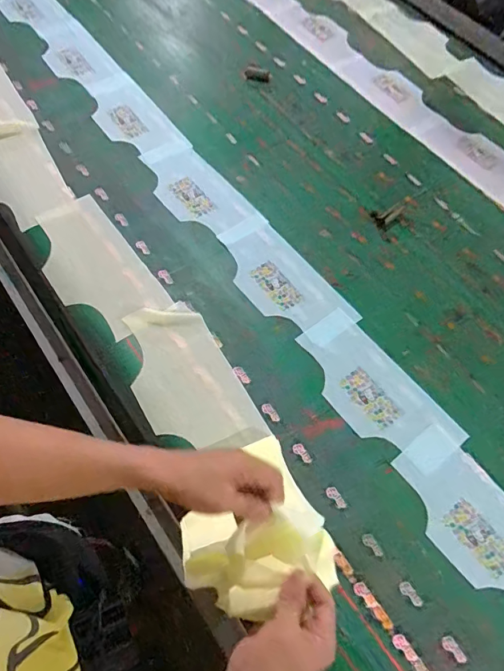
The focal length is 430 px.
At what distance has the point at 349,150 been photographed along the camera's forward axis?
0.98 meters

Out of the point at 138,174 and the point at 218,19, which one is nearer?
the point at 138,174

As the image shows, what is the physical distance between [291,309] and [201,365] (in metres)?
0.19

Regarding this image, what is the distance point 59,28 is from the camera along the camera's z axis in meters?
1.08

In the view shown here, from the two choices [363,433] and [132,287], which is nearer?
[363,433]

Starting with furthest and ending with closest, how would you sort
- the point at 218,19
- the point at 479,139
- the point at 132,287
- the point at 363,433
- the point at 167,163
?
the point at 218,19
the point at 479,139
the point at 167,163
the point at 132,287
the point at 363,433

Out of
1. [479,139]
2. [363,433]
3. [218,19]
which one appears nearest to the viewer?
[363,433]

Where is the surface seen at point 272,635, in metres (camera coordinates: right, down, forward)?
(0.017, 0.266, 0.364)

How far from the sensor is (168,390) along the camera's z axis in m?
0.68

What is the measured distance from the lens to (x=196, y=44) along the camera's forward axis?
1103mm

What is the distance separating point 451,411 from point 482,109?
759 millimetres

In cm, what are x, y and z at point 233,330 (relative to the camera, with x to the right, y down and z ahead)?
(-3.4, -0.5, 74.0)

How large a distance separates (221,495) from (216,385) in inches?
11.78

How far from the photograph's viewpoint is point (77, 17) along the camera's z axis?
1115mm

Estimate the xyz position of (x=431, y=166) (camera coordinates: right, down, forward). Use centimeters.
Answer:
(35.9, -33.7, 95.1)

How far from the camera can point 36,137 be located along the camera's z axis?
879mm

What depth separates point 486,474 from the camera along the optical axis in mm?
651

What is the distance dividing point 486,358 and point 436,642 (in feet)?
1.43

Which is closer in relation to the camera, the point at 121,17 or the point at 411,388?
the point at 411,388

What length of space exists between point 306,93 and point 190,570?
1000 mm

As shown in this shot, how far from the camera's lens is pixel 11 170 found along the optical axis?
33.30 inches

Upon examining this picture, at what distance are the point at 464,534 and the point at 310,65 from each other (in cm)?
102.2

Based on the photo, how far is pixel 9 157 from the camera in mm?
858
